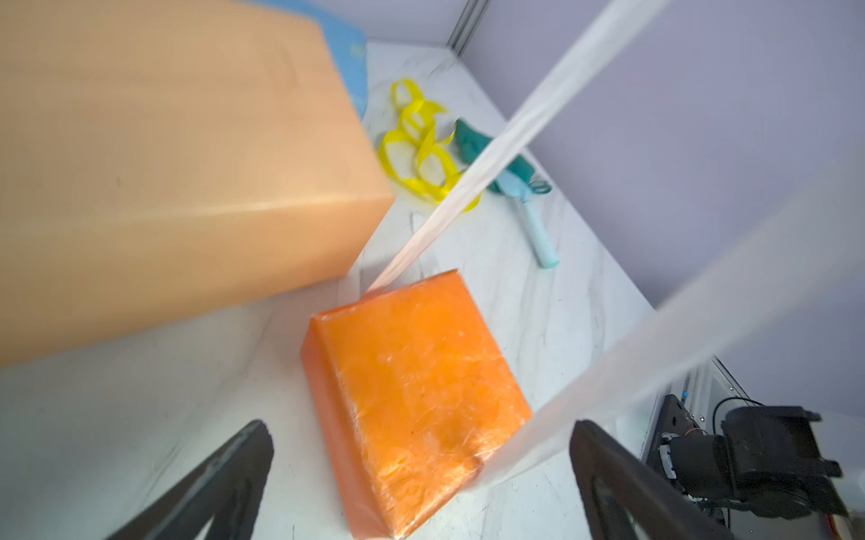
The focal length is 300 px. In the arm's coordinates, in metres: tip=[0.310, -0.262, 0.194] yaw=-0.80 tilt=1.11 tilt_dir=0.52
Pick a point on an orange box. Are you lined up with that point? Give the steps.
Orange box: pixel (421, 403)
Where the gripper would land if lowered straight down: (321, 463)
Offset right in the picture: about 0.046 m
Offset up in the picture: about 0.030 m
Picture right, in the arm's axes = (cos(yaw), sin(yaw)) = (cos(-0.80), sin(-0.80)) = (0.697, -0.717)
Picture up, in the arm's axes = (-sin(yaw), cos(yaw)) = (0.717, 0.697)
Move = offset right * picture right + offset up * picture up = 0.046 * (0.697, -0.717) + 0.030 * (0.717, 0.697) = (0.054, -0.012) m
Target = tip + move = (0.310, -0.262) + (0.054, -0.012) = (0.364, -0.274) m
Length of the move = sqrt(0.054^2 + (-0.012)^2) = 0.055 m
Lined up (within 0.02 m)? 0.055 >= 0.02, so no
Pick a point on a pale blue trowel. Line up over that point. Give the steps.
Pale blue trowel: pixel (512, 186)
Where the gripper would land if lowered straight down: (321, 463)
Offset right in the picture: about 0.227 m
Offset up in the picture: about 0.356 m
Picture right, in the arm's axes = (cos(yaw), sin(yaw)) = (cos(-0.80), sin(-0.80)) = (0.697, -0.717)
Picture up, in the arm's axes = (-sin(yaw), cos(yaw)) = (0.717, 0.697)
Move = offset right * picture right + offset up * picture up = 0.227 * (0.697, -0.717) + 0.356 * (0.717, 0.697) = (0.413, 0.085) m
Target = tip + move = (0.310, -0.262) + (0.413, 0.085) = (0.723, -0.177) m
Length of the move = sqrt(0.413^2 + 0.085^2) = 0.422 m
Lined up already (within 0.02 m)? 0.422 >= 0.02, so no
